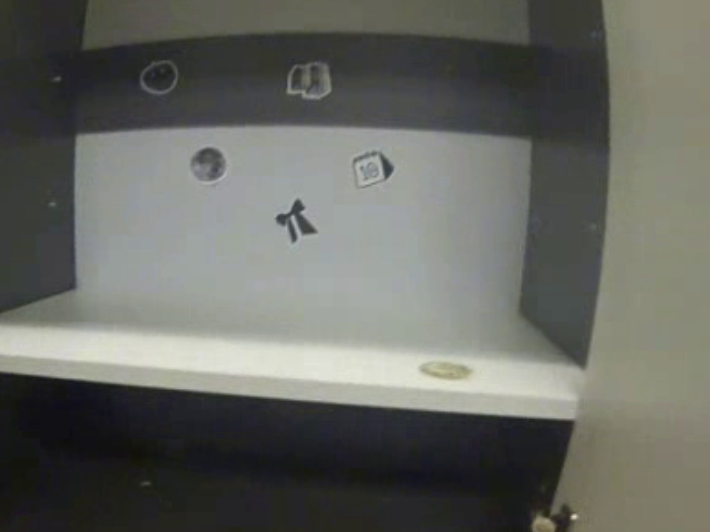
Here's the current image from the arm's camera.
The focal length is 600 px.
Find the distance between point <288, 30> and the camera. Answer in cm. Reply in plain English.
By my estimate, point <288, 30> is 57.3 centimeters from the camera.
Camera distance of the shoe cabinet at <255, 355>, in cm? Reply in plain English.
From where the picture was taken, the shoe cabinet at <255, 355> is about 37.3 centimeters away.
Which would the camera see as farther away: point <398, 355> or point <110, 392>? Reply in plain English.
Seen from the camera, of point <398, 355> and point <110, 392> the further one is point <110, 392>.
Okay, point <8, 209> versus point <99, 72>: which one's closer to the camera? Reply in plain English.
From the camera's viewpoint, the closer of point <8, 209> and point <99, 72> is point <8, 209>.
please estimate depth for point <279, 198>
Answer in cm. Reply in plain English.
The depth of point <279, 198> is 59.6 centimeters.
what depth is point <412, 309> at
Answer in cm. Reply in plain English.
Seen from the camera, point <412, 309> lies at a depth of 60.5 centimeters.
